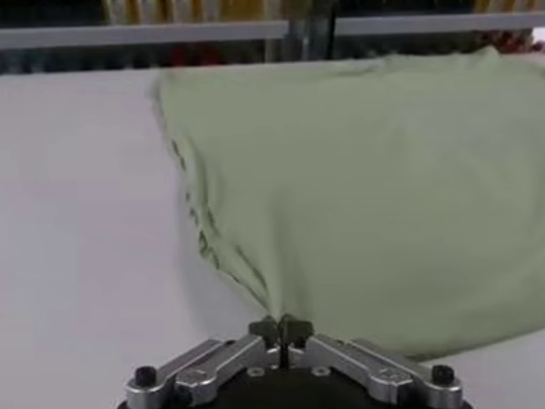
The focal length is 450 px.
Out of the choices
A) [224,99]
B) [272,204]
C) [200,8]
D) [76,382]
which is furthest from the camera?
[200,8]

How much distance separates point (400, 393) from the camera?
15.7 centimetres

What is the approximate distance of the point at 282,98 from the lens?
1.642ft

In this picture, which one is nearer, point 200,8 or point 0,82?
point 0,82

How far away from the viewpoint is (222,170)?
1.217 feet

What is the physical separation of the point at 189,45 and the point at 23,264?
1047mm

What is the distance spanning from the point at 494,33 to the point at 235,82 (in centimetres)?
127.0

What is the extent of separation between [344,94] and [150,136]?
0.223 m

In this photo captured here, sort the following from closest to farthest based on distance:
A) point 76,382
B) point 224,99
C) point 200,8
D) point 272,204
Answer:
point 76,382 < point 272,204 < point 224,99 < point 200,8

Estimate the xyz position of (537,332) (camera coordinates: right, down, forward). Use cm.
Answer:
(14.5, 7.0, 24.9)

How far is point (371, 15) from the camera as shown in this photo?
116.6 cm

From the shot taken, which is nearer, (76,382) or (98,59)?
(76,382)

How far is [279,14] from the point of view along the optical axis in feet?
3.639

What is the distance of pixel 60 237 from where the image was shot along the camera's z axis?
1.003ft

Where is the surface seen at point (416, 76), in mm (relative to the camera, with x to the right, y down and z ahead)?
(178, -158, 570)

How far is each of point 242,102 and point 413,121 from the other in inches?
7.07

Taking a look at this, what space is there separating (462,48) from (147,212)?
1439mm

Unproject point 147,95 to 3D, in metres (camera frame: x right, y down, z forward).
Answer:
(-0.147, -0.127, 0.521)

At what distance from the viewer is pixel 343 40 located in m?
1.366

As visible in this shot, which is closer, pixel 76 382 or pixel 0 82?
pixel 76 382

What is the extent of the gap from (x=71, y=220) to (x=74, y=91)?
25.8 cm

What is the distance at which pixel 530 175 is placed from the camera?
384 mm

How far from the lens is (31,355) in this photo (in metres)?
0.225
